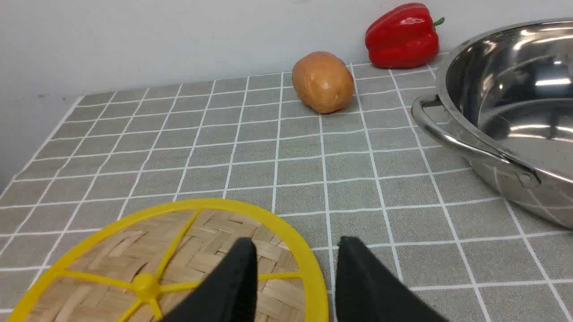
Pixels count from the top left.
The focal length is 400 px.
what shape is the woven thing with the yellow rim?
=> it looks round, though part of it is out of view.
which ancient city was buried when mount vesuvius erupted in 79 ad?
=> pompeii was buried by that eruption.
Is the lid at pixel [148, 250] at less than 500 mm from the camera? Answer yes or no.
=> Yes
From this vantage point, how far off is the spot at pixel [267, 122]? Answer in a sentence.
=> As far as I can tell, the spot at pixel [267, 122] is 442 mm from the camera.
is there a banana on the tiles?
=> no, i don't see a banana there.
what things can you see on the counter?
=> a woven disc with a yellow rim, an orange-brown roundish thing, a red pepper and a shiny metal bowl or pot
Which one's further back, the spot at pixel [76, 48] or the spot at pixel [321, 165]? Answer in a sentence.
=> As for the spot at pixel [76, 48] and the spot at pixel [321, 165], the farther away is the spot at pixel [76, 48].
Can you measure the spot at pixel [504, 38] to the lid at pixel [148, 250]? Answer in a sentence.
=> As the crow flies, the spot at pixel [504, 38] to the lid at pixel [148, 250] is 362 mm.
